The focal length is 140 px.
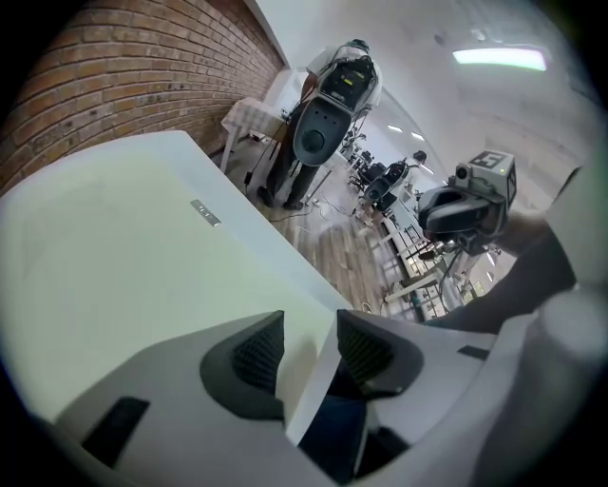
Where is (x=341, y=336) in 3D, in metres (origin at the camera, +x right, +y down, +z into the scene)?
(0.028, 0.074, 0.100)

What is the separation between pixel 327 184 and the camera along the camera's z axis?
9.200 ft

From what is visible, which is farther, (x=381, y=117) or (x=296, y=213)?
(x=381, y=117)

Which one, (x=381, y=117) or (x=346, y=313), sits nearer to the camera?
(x=346, y=313)

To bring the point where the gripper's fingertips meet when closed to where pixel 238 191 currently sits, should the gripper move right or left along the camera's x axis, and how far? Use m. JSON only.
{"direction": "left", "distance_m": 0.135}

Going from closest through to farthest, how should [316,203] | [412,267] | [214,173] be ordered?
[214,173]
[316,203]
[412,267]

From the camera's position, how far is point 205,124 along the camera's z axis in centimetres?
90.7

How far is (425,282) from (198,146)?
78.69 inches

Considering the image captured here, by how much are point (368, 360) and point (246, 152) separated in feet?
8.298

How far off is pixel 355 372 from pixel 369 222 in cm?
294.5

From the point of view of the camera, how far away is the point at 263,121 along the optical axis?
98.6 centimetres

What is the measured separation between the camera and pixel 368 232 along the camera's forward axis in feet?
8.211

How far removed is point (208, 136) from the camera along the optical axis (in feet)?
3.509

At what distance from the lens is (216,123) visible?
1046 mm

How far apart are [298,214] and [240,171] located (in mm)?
909

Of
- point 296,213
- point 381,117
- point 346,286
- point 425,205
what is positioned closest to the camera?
point 425,205

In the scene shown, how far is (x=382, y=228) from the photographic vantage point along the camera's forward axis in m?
3.065

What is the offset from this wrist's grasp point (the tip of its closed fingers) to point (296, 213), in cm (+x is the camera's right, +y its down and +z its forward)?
(-11.8, -40.3, 157.6)

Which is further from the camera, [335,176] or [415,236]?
[335,176]

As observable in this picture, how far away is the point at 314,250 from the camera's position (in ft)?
4.891

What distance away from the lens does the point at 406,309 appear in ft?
5.983

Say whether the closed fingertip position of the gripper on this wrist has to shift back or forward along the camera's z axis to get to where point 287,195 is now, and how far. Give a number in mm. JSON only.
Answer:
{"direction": "forward", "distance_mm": 1694}

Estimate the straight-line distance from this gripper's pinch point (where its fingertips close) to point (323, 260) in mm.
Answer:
1389

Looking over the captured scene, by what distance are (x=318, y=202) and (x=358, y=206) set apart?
1237 mm

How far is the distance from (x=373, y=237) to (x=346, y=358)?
8.997 ft

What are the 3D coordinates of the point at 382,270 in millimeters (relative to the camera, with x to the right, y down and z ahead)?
(1172, 429, 2033)

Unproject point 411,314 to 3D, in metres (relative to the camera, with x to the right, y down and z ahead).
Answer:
(1.696, 1.151, 1.853)
